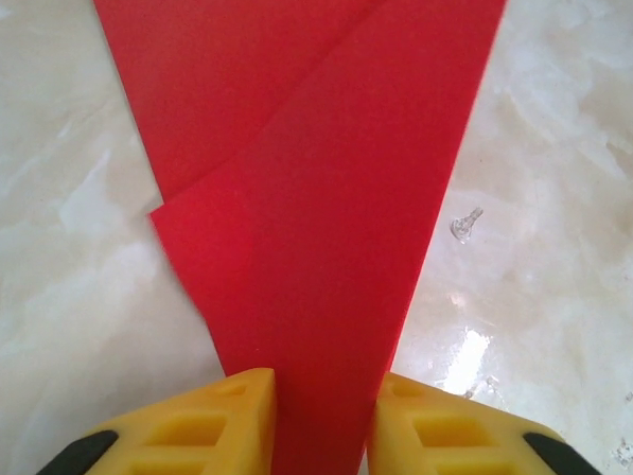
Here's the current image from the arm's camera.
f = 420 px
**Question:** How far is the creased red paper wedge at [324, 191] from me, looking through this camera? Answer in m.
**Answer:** 0.101

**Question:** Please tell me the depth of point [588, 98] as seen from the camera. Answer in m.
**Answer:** 0.156

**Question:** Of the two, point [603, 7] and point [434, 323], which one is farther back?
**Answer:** point [603, 7]

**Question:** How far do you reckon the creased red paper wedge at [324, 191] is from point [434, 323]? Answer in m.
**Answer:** 0.049

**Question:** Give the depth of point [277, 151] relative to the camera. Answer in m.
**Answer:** 0.107

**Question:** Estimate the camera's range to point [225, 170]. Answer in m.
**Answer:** 0.110

